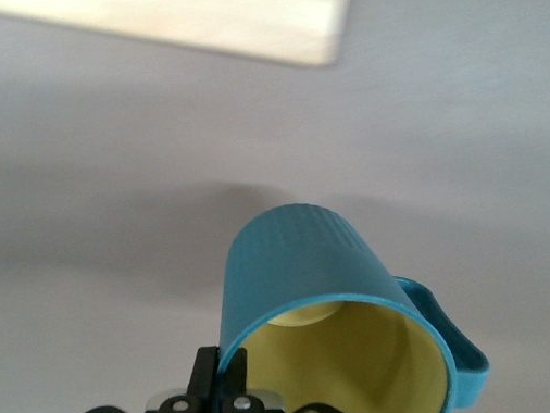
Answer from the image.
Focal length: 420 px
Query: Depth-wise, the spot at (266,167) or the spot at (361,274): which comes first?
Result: spot at (361,274)
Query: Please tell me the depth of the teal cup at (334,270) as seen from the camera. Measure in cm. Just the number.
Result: 14.3
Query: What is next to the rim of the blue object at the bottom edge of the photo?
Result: Black gripper parts with metal screws are next to the rim.
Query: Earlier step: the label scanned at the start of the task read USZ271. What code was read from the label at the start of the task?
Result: The label code was USZ271.
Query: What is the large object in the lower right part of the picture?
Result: It is a mug with a handle, lying on its side.
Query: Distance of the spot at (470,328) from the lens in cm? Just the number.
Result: 32.3
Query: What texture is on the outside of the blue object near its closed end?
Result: It has a band of short raised ridges there.
